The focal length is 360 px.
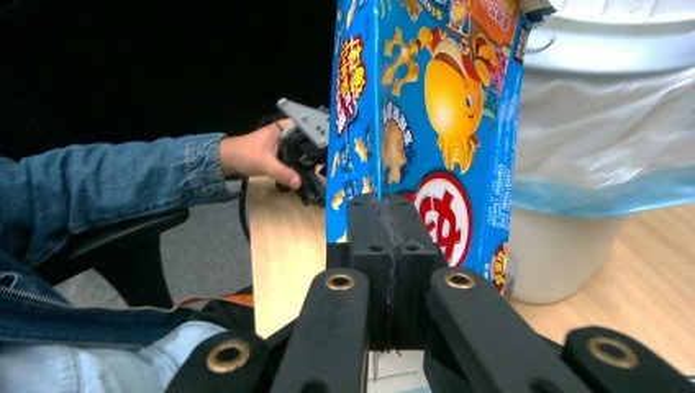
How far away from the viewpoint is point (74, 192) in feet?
1.388

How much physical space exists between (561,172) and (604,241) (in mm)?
110

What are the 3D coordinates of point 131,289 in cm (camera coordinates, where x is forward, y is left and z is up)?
(51.3, 31.2, -13.5)

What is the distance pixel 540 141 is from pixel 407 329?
7.69 inches

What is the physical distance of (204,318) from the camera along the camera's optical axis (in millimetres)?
460

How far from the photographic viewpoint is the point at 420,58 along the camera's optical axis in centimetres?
15.4

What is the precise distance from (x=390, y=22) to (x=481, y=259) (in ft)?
0.378

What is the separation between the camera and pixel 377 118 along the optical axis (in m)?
0.125

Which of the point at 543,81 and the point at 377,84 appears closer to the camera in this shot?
the point at 377,84

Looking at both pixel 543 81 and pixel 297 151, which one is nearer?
pixel 543 81

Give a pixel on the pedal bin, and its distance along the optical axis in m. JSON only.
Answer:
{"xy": [607, 123], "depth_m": 0.202}

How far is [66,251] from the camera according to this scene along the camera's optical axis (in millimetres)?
442

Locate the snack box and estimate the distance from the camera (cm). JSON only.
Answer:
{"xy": [425, 105], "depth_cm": 15.8}

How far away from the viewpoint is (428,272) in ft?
0.263

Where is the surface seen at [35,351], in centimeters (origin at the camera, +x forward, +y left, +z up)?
(30.3, 26.6, -13.3)

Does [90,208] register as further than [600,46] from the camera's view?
Yes

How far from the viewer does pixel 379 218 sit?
100 mm

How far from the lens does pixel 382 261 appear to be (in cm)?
8.0

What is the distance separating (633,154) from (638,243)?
0.242m
